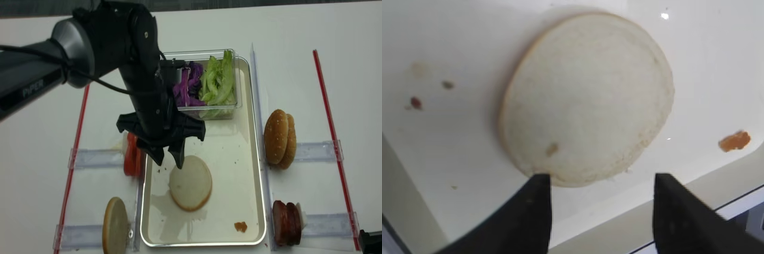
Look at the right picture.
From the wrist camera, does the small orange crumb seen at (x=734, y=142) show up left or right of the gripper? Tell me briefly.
right

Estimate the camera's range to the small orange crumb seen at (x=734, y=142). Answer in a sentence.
The depth is 244 millimetres.

